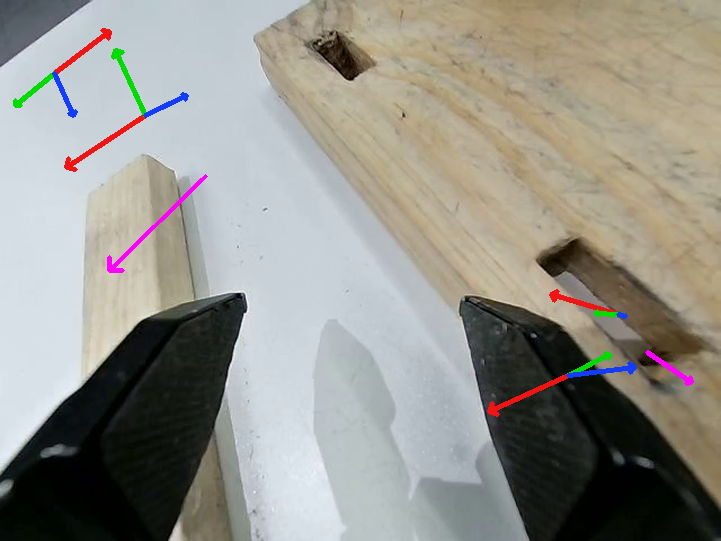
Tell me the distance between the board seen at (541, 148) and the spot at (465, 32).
3.0in

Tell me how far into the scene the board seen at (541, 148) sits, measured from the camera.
4.7in

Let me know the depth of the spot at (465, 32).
6.0in

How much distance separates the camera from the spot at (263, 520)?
4.3in

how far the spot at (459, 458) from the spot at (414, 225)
3.0in

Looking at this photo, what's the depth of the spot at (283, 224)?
6.3in

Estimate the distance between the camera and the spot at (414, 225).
4.7in

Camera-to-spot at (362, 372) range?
4.9in

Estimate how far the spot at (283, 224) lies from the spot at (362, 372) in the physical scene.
3.1in

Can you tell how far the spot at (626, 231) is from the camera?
4.0in

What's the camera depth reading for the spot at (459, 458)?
4.2in

